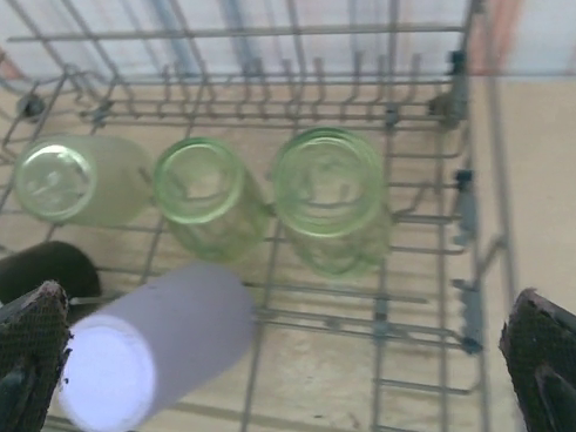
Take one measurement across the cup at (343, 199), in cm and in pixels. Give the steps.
Actual span ≈ 5.8 cm
Edges: (276, 211), (386, 193)
Span in pixels = sqrt((386 - 276)^2 + (211 - 193)^2) = 111 px
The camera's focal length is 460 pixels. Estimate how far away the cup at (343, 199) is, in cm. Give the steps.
Depth = focal length * actual span / span in pixels = 460 * 5.8 / 111 = 24.0 cm
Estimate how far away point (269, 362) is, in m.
0.369
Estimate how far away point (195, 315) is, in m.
0.278
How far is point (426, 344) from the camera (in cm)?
35.0
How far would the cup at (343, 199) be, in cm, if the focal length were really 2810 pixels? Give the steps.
Depth = focal length * actual span / span in pixels = 2810 * 5.8 / 111 = 146.8 cm
